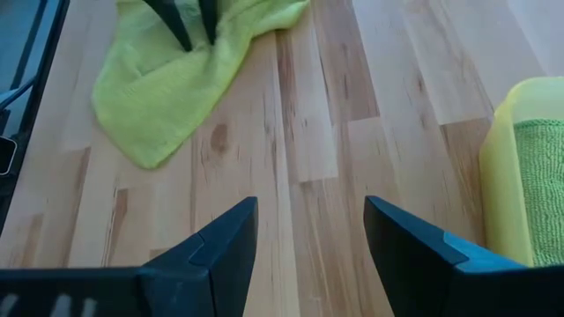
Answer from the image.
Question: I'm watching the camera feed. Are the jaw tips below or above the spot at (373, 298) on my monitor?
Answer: above

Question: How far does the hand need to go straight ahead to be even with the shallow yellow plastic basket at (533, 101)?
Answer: 8.8 centimeters

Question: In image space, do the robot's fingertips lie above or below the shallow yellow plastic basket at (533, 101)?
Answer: below

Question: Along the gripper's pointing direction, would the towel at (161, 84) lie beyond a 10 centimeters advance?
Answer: yes

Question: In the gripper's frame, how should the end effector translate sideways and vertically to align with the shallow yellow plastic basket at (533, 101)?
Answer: right: 14.9 centimeters / up: 2.7 centimeters

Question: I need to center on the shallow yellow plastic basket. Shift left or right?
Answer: right

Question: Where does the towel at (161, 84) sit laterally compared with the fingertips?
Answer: left: 15.1 centimeters

